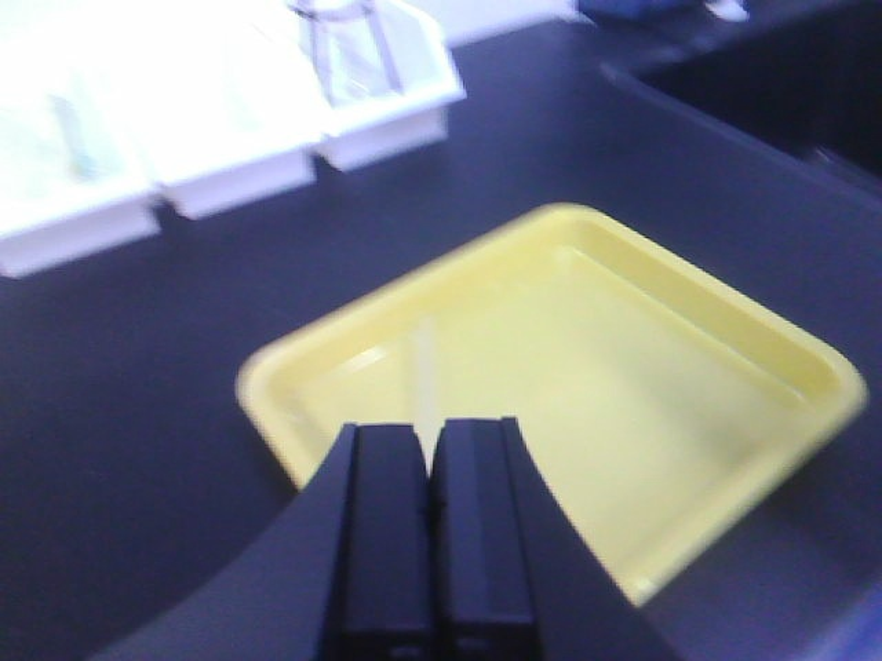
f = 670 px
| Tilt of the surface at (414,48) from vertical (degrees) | 7 |
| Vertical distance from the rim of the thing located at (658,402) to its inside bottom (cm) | 3 |
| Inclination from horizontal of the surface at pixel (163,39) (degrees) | 82 |
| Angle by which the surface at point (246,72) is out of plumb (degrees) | 9 |
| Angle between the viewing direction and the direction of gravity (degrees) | 45 |
